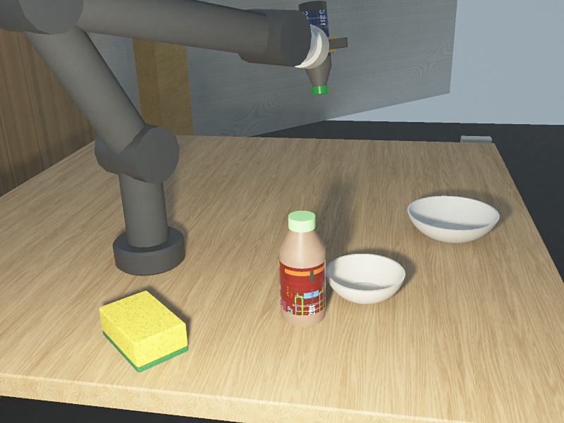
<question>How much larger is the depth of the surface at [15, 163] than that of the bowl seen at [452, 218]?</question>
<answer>Around 148.9 centimetres.</answer>
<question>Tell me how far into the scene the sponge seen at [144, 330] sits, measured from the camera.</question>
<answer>Around 62.4 centimetres.</answer>
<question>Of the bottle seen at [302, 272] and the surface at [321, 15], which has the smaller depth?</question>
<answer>The bottle seen at [302, 272].</answer>
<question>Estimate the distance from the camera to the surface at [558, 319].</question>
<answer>Around 68.7 centimetres.</answer>
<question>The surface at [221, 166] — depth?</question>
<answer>Around 123.2 centimetres.</answer>
